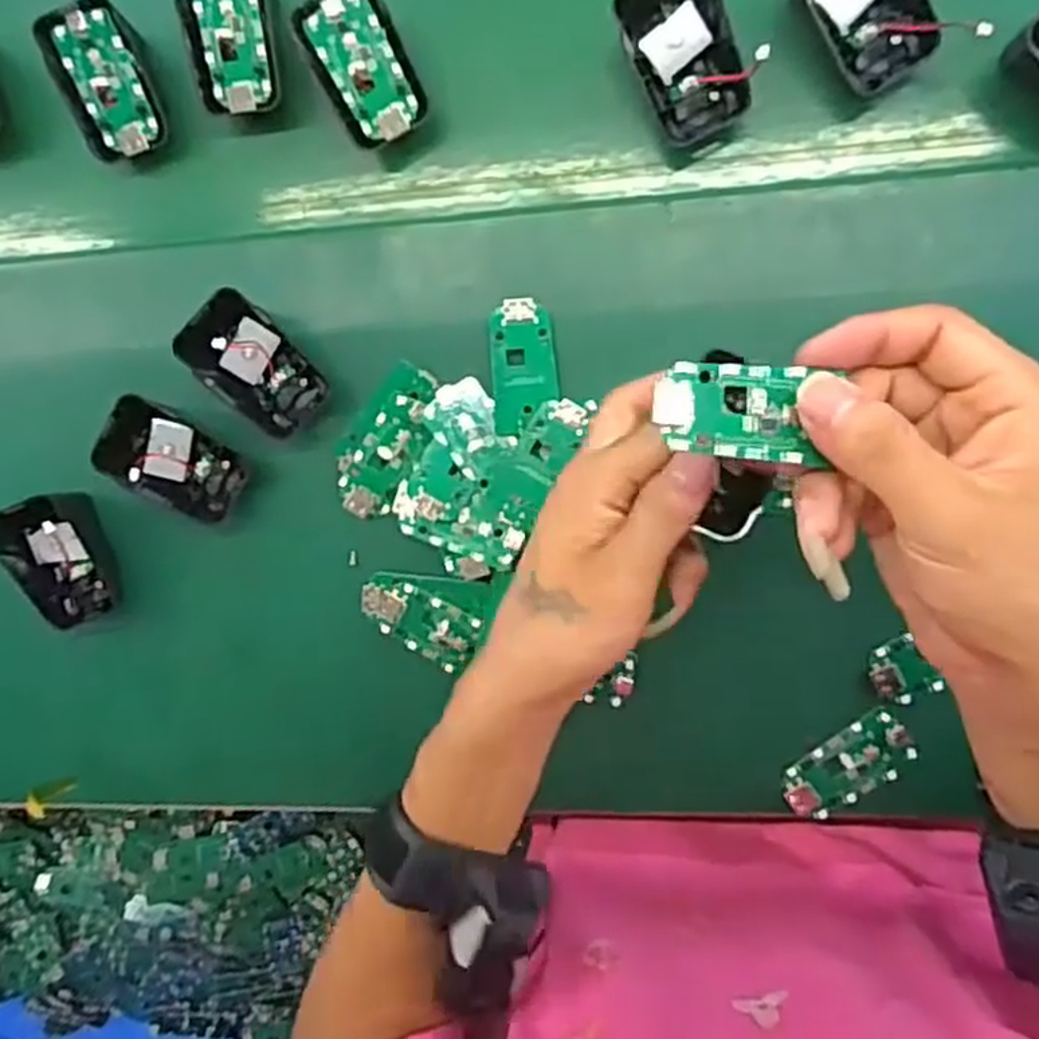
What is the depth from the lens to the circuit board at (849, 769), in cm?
42.9
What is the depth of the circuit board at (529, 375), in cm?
42.5
